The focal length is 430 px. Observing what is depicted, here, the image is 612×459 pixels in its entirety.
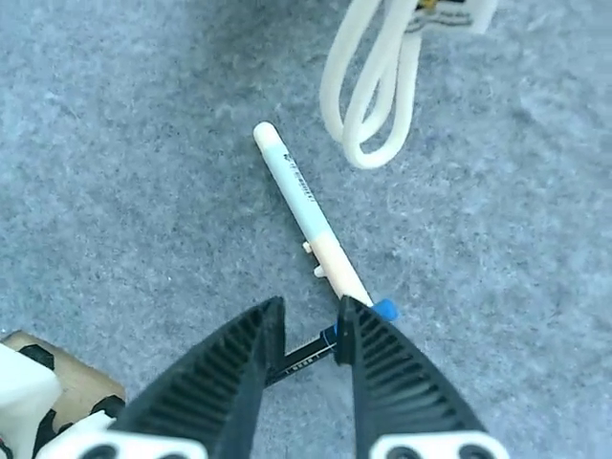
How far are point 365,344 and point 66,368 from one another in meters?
0.186

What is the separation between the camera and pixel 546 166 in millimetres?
183

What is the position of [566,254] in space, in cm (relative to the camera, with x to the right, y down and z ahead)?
(10.2, 1.0, 17.7)

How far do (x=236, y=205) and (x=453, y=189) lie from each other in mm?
102

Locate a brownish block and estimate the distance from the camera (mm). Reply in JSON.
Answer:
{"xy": [80, 390], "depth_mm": 220}

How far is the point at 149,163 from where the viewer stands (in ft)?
0.733

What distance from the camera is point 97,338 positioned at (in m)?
0.218

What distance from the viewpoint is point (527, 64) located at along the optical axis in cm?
19.0

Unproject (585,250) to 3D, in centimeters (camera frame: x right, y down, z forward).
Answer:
(10.9, 0.8, 17.6)

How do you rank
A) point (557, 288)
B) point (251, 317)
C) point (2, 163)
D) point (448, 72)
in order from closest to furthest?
point (251, 317) → point (557, 288) → point (448, 72) → point (2, 163)

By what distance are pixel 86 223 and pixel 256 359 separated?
165mm

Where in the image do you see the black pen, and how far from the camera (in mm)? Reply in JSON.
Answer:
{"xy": [308, 352], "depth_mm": 187}

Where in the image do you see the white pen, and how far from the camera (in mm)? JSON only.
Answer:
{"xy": [312, 215], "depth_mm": 192}

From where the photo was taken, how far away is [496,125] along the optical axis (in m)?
0.190

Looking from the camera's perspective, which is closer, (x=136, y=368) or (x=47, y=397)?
(x=47, y=397)

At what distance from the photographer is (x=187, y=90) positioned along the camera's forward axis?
224mm

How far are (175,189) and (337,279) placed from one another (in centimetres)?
9.6

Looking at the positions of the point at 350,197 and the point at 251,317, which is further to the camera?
the point at 350,197

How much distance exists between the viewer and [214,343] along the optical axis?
4.10 inches

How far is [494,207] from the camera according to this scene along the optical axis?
18.5 cm
